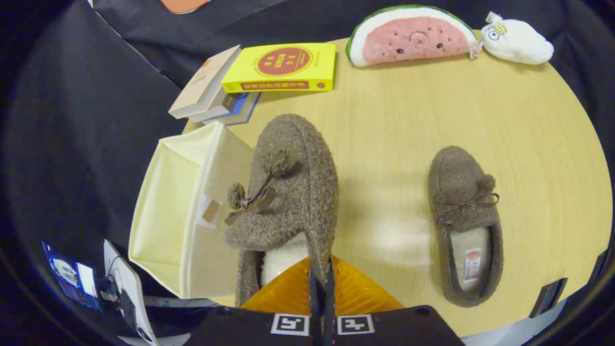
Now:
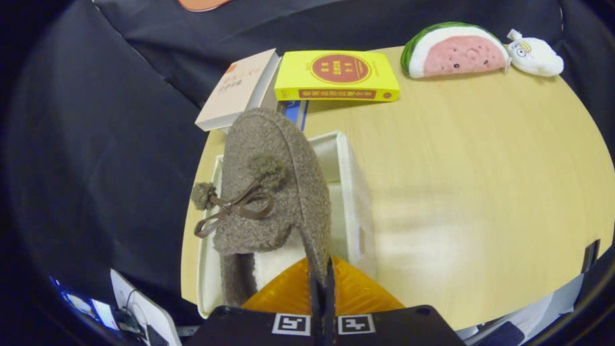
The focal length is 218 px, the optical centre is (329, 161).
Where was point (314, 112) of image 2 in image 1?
[262, 102]
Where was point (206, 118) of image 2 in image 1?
[176, 107]
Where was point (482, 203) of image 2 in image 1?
[386, 203]
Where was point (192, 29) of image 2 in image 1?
[178, 29]
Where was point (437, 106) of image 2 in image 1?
[373, 95]
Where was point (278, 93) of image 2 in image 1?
[225, 87]
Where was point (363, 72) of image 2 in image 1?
[302, 63]
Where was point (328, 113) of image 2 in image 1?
[272, 103]
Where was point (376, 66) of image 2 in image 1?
[319, 57]
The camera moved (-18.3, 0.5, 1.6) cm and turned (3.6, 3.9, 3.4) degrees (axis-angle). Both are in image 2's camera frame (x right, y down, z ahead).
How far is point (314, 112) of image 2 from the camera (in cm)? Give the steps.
Match in image 1: (262, 102)
Lens distortion: too large to triangulate
Depth by eye ≈ 49.0 cm
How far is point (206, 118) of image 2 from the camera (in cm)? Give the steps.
Match in image 1: (176, 107)
Lens distortion: too large to triangulate
Depth by eye ≈ 43.8 cm
